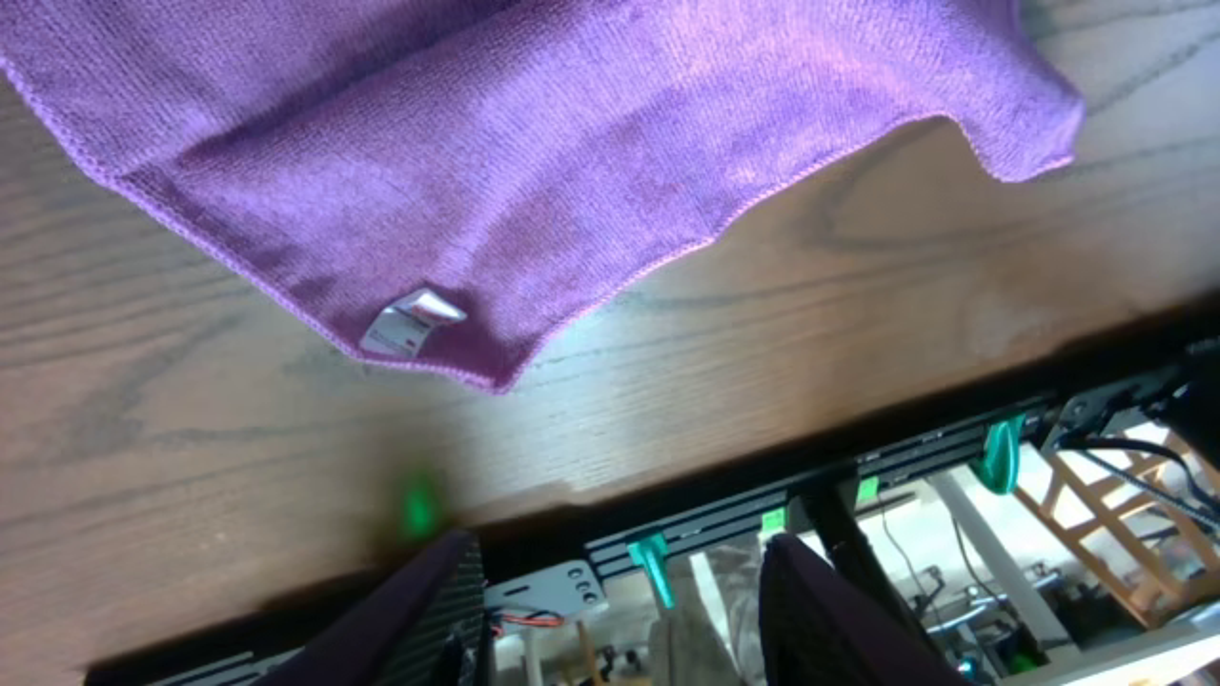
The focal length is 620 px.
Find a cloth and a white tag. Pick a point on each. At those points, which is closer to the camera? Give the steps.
Cloth: at (488, 151), depth ~ 18.8 cm
White tag: at (416, 313), depth ~ 22.9 cm
Compare the depths: 18.8 < 22.9
Closer to the camera: cloth
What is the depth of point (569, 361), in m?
0.280
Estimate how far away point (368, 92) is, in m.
0.167
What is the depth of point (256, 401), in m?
0.252
